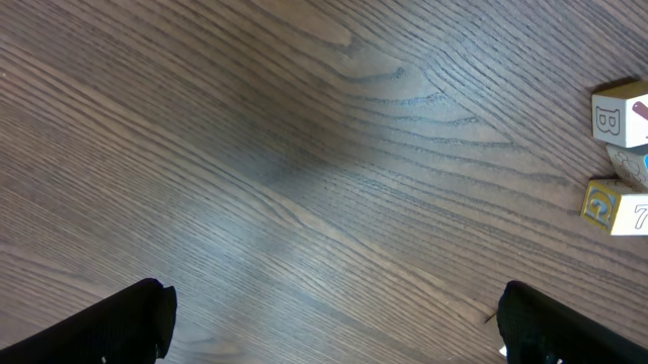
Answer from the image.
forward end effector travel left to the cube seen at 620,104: 12.3 cm
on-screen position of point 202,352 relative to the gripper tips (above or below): below
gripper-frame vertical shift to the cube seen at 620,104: up by 2.9 cm
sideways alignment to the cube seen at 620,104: right by 17.5 cm
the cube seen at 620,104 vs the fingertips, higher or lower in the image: higher
